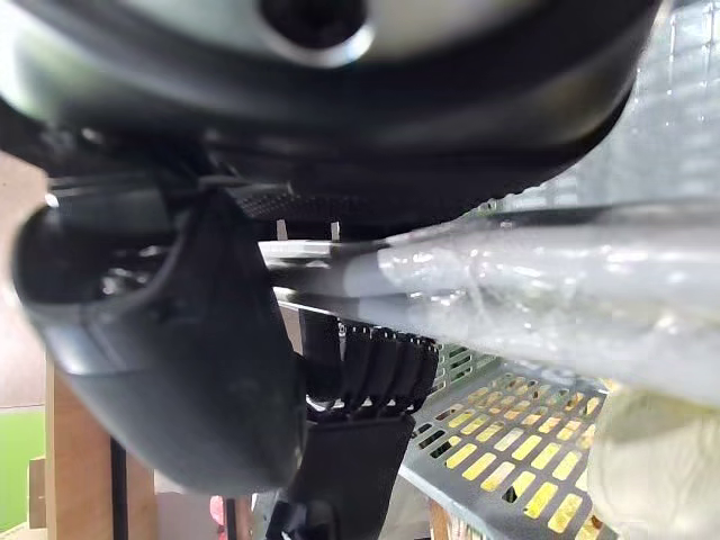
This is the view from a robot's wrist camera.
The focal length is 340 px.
The spot at pixel (267,92): more than 20 millimetres from the lens or not? Reply YES or NO. Answer: YES
Let me know the depth of the spot at pixel (114,398). Answer in millimeters. Leave out the unit. Answer: 49
Tell me if the spot at pixel (700,288) is farther away than the spot at pixel (403,321). Reply YES or NO. Answer: NO
is the spot at pixel (480,93) further away than 20 millimetres from cam
Reply YES or NO. Answer: YES
Where along the depth axis is the spot at pixel (479,61), counting from the camera? Answer in millimeters. Leave out the unit. Answer: 42
Distance of the spot at pixel (479,61) relative to the spot at pixel (480,93)? Answer in millimeters. Leave out the unit. Answer: 4
Compute the depth of the spot at pixel (312,260) in camera coordinates. Answer in millimeters. Leave out the unit. Answer: 84
